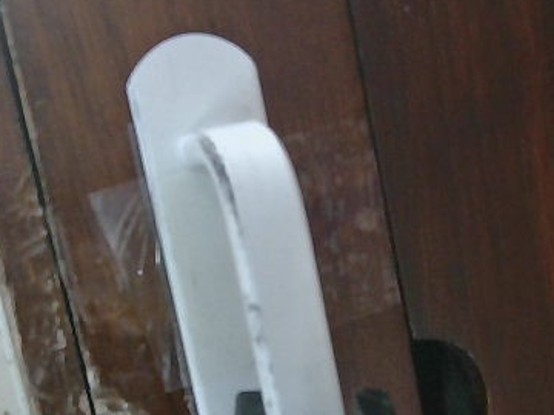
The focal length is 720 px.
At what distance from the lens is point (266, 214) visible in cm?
13.7

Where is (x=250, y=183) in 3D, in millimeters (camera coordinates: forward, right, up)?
(137, -5, 4)

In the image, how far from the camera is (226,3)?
0.554 ft

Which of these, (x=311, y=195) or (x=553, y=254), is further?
(x=553, y=254)

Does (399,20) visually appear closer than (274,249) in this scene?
No

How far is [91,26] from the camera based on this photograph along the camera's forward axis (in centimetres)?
15.9

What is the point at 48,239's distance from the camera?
0.510ft

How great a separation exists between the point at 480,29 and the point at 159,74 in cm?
8.8

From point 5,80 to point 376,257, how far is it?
9.4cm

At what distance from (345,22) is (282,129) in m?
0.031

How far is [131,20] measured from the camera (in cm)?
16.2

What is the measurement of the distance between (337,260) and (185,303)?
0.039 m

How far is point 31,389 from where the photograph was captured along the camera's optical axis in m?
0.153

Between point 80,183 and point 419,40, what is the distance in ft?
0.304

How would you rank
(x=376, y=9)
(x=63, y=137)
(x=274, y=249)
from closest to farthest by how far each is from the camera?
(x=274, y=249) → (x=63, y=137) → (x=376, y=9)

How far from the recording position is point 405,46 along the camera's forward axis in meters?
0.186

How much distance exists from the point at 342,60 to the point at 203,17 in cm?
3.6

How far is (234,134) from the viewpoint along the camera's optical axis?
0.144 metres

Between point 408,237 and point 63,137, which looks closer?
point 63,137

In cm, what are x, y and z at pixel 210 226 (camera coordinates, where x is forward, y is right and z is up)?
(15.8, -1.5, -0.4)

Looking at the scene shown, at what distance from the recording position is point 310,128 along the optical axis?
0.176m

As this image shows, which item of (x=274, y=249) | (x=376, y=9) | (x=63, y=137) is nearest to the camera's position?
(x=274, y=249)

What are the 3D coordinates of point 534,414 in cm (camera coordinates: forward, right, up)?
(19.9, 7.2, -5.8)
